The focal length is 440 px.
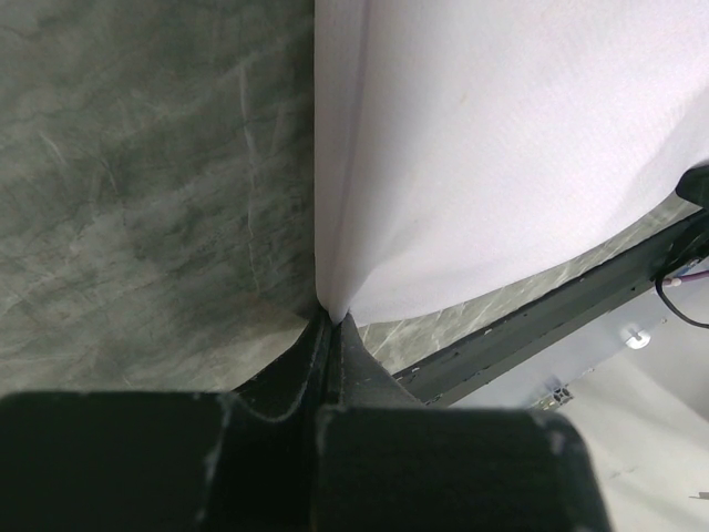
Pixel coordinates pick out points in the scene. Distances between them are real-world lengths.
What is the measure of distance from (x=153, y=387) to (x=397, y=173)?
9.7 cm

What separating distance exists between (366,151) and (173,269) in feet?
0.173

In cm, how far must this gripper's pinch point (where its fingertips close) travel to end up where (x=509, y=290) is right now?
12.1

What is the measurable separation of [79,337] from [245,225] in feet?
0.155

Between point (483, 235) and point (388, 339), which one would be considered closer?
point (483, 235)

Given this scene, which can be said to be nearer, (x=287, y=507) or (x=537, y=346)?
(x=287, y=507)

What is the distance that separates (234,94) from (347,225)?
0.157 ft

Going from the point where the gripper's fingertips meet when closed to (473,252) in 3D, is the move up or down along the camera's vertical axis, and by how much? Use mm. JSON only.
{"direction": "up", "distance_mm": 24}

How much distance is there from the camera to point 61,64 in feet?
0.199

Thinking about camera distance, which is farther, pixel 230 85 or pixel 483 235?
pixel 483 235

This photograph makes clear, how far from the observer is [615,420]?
3.407ft

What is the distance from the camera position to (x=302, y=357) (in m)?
0.100

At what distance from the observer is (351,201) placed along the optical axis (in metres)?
0.111

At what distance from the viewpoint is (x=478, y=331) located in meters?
0.259

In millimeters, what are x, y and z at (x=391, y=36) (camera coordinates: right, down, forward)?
(8, -45, 84)

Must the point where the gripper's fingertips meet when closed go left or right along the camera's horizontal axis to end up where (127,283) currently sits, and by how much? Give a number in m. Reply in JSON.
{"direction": "left", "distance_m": 0.044}

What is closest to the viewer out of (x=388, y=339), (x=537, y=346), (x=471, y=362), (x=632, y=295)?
(x=388, y=339)

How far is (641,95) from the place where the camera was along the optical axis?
142 millimetres

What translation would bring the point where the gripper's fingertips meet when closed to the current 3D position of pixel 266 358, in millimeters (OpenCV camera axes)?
(-25, 14, 4)

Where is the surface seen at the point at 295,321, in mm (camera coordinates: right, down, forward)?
(-19, 18, 145)

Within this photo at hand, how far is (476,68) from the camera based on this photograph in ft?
0.322

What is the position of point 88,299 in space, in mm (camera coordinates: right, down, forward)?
(-58, 7, 94)

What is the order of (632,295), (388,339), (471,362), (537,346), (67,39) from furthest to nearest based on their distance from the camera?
1. (632,295)
2. (537,346)
3. (471,362)
4. (388,339)
5. (67,39)

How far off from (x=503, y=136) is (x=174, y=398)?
114 mm

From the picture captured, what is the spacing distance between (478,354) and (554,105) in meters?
0.194

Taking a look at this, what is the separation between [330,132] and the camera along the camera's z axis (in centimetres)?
9.3

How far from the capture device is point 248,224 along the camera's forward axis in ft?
0.333
